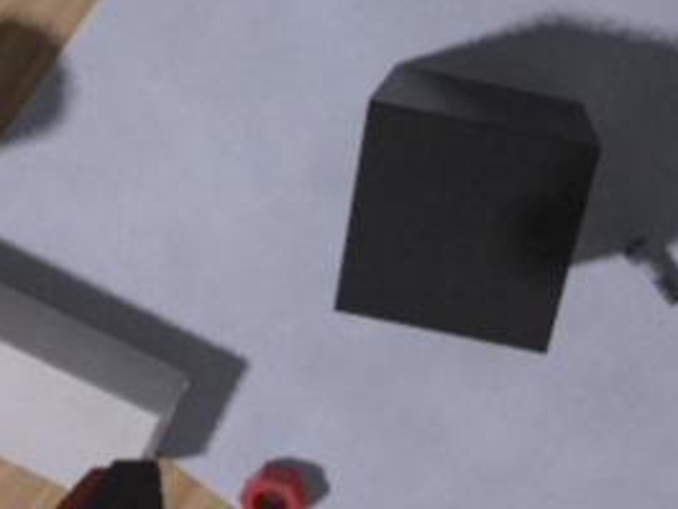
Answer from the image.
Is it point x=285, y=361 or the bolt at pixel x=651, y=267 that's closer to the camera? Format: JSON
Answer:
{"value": "bolt at pixel x=651, y=267"}
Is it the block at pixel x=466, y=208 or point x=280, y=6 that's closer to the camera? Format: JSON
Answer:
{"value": "block at pixel x=466, y=208"}
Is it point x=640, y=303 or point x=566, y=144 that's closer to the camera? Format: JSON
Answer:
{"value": "point x=566, y=144"}
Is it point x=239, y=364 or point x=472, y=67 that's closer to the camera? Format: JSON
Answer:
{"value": "point x=472, y=67"}
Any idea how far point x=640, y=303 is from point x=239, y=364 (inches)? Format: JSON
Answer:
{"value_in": 4.3}
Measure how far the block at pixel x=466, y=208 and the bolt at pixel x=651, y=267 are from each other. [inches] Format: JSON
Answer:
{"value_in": 2.6}
